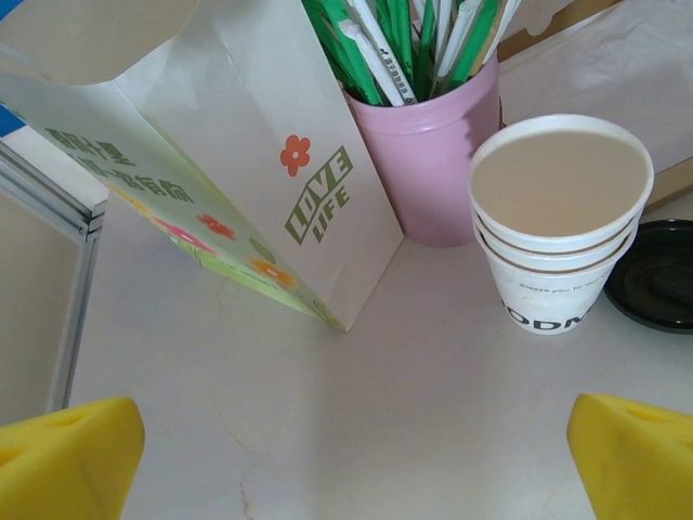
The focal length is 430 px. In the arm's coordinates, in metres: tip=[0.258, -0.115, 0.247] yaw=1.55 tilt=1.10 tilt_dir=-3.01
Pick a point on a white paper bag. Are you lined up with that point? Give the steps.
White paper bag: pixel (218, 142)
Where the gripper would land if lowered vertically: (463, 515)
Error right in the image ≈ -0.075 m
Error up in the image ≈ 0.146 m
Image right, in the arm's axes = (cos(yaw), sin(yaw)) = (cos(1.55), sin(1.55)) = (0.021, 1.000)
Image up, in the arm's axes = (-sin(yaw), cos(yaw)) = (-1.000, 0.021)
Move = error right · image right + error up · image up = -0.075 · (0.021, 1.000) + 0.146 · (-1.000, 0.021) = (-0.148, -0.072) m
New position = tip + move = (0.258, -0.115) + (-0.148, -0.072) = (0.110, -0.187) m
Length of the move = √((-0.148)² + (-0.072)²) = 0.165 m
Lined up (within 0.02 m)? 0.165 ≥ 0.02, so no
